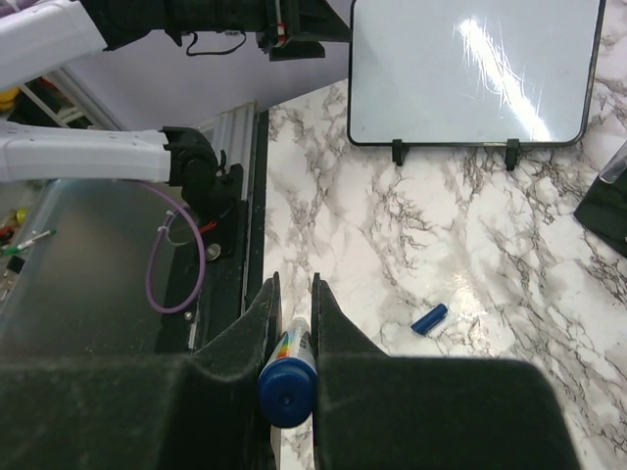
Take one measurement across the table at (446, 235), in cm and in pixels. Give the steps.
True size ≈ 40.2 cm
Edge pixels: (265, 235), (594, 235)
Apparent size = 594 - 265 = 329 px
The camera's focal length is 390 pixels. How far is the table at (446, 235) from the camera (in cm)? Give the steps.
Depth = focal length × true size / apparent size = 390 × 40.2 / 329 = 47.7 cm
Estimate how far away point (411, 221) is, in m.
0.489
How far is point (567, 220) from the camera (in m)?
0.414
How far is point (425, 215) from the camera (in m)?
0.486
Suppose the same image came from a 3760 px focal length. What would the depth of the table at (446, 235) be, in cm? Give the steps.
Depth = focal length × true size / apparent size = 3760 × 40.2 / 329 = 459.4 cm
